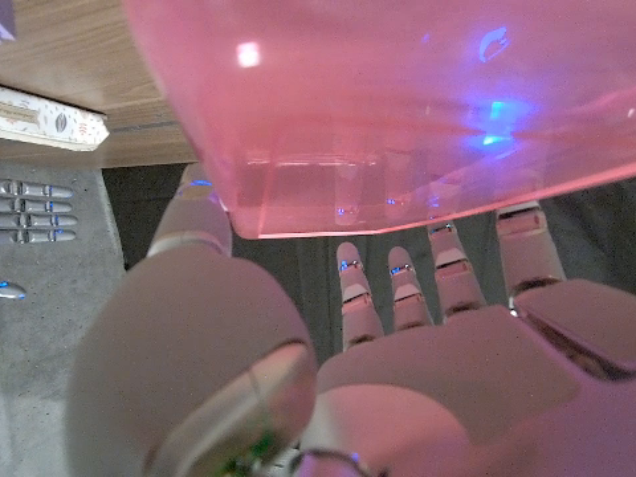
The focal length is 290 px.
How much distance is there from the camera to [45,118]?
1.292 feet

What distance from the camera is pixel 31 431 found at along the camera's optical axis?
83.7 centimetres

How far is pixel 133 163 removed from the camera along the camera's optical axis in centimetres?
82.2

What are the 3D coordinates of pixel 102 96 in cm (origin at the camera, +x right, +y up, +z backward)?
(-26.7, 16.2, -38.8)

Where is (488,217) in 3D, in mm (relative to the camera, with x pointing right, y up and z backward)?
(396, 43, -665)

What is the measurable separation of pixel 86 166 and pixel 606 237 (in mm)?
1310

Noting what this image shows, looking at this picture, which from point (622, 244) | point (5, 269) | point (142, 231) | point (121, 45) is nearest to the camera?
point (121, 45)

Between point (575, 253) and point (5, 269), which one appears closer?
point (575, 253)

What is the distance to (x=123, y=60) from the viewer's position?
30.4cm

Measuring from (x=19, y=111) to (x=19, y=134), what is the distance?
0.026 m

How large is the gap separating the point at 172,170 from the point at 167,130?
438 mm

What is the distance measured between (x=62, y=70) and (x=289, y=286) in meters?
0.636

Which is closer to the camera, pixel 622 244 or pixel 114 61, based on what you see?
pixel 114 61

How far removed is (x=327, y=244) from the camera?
79.9cm

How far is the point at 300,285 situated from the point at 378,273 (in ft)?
0.750

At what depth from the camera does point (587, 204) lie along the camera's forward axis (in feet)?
1.956

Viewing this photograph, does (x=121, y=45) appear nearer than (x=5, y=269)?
Yes

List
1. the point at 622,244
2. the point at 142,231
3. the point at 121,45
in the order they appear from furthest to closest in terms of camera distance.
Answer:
the point at 142,231 → the point at 622,244 → the point at 121,45

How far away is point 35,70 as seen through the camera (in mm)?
327

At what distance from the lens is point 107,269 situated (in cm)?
106.1

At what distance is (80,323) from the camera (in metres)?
0.967

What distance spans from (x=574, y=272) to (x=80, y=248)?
1377 mm

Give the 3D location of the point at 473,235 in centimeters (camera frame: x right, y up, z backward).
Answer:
(37.1, 0.7, -68.2)
